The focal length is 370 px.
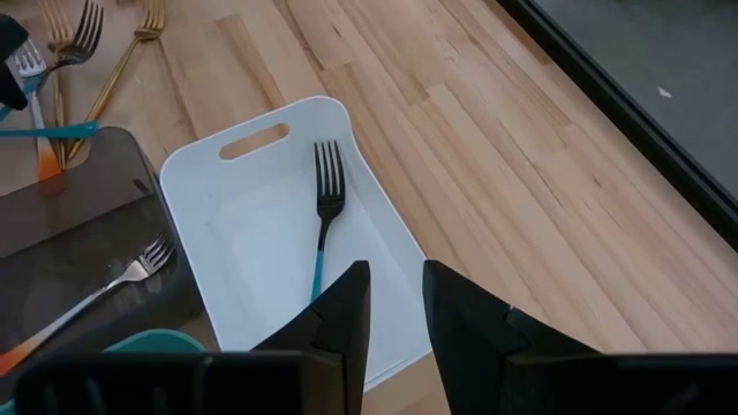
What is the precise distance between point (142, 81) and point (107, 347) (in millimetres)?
290

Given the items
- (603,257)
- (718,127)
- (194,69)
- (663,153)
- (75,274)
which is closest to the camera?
(75,274)

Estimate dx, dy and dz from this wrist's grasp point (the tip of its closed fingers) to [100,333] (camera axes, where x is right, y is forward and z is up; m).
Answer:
(-0.166, 0.108, -0.054)

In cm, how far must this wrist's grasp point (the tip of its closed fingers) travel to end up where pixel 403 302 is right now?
19.9

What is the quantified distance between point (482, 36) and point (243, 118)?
0.29 m

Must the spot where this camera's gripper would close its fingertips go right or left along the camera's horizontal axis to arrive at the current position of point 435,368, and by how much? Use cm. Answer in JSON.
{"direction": "right", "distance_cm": 4.1}

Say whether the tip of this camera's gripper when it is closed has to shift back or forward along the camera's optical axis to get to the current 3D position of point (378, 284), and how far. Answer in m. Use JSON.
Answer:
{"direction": "forward", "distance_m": 0.197}

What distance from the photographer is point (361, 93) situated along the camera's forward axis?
397 millimetres

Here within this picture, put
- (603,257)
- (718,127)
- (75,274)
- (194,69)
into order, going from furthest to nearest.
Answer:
(718,127) → (194,69) → (603,257) → (75,274)

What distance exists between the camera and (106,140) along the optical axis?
0.28m

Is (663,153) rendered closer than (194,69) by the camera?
Yes

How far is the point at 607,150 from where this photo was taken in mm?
378

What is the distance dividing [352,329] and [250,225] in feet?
0.89

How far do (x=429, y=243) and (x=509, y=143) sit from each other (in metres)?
0.14

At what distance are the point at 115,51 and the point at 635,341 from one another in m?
0.58

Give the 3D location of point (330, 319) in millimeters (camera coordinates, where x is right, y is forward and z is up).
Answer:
(-7, 69, -20)

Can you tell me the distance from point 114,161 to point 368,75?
262mm

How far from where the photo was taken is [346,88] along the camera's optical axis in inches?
15.71

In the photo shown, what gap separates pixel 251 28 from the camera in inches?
17.06

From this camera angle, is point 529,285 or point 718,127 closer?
point 529,285

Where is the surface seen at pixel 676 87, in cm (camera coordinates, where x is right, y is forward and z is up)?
(131.0, 156.9, 52.2)

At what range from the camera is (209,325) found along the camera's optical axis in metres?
0.28

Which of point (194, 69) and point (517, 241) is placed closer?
point (517, 241)

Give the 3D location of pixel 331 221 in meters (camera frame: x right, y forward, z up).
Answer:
(-0.030, 0.322, -0.010)

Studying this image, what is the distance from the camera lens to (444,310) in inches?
3.47

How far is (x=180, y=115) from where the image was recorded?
0.38 metres

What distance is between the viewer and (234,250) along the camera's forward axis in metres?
0.31
